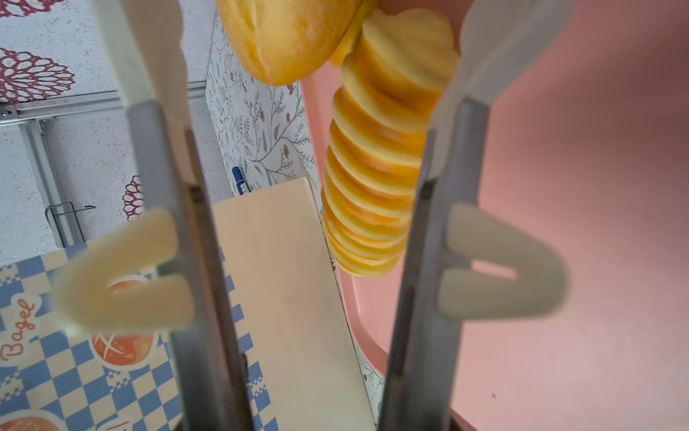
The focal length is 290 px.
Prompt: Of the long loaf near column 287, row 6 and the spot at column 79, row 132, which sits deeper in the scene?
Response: The spot at column 79, row 132

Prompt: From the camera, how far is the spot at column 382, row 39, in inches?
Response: Approximately 4.3 in

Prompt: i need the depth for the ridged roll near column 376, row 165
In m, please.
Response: Approximately 0.133 m

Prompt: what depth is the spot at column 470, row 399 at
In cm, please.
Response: Approximately 18.3 cm

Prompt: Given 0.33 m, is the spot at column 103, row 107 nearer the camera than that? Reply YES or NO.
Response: NO

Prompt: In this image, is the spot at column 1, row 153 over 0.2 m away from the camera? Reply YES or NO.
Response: YES

